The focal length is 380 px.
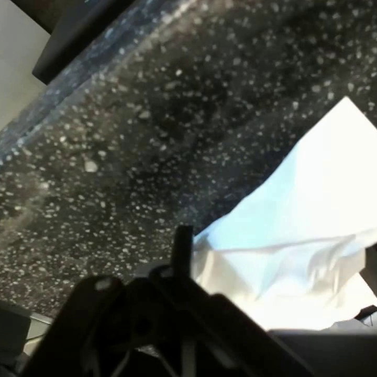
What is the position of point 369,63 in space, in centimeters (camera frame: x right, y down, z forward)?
(5.5, -3.8, 11.4)

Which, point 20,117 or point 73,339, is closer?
point 73,339

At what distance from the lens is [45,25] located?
0.94 meters

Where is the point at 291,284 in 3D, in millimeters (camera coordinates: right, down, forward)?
(43, 40, 158)

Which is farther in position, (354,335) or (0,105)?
(0,105)

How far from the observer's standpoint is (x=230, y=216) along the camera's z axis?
0.521ft

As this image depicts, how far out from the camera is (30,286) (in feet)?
0.68

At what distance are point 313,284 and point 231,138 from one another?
0.234 feet

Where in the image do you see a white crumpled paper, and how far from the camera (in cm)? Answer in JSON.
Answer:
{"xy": [314, 177], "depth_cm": 13.8}

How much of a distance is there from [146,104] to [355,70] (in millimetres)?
66

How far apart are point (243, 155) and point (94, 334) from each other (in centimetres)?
8.0

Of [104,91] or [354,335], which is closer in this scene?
[354,335]

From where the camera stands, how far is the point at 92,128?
13.0 cm

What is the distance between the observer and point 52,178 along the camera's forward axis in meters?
0.15

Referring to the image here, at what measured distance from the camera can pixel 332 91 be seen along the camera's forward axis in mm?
121

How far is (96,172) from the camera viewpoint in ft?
0.48

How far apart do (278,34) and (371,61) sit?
0.03 metres

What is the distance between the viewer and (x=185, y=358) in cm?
10.1
